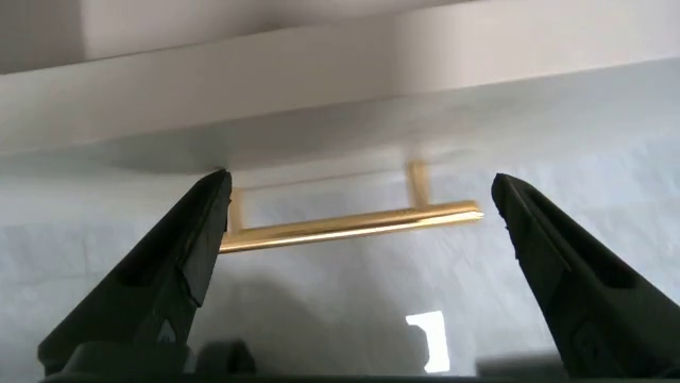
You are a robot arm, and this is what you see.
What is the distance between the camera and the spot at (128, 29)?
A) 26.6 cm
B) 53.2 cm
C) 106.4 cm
A
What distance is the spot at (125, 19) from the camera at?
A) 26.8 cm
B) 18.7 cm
A
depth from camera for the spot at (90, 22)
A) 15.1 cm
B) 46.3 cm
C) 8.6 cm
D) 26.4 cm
D
